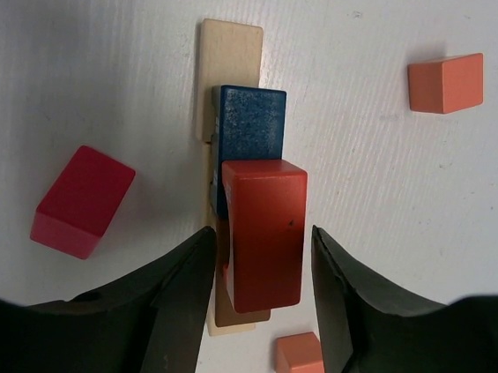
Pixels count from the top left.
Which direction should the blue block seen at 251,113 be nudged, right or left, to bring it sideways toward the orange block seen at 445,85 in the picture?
right
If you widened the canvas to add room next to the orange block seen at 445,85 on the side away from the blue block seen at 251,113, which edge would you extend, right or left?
right
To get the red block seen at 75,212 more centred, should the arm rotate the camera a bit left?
yes
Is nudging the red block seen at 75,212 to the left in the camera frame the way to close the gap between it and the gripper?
no
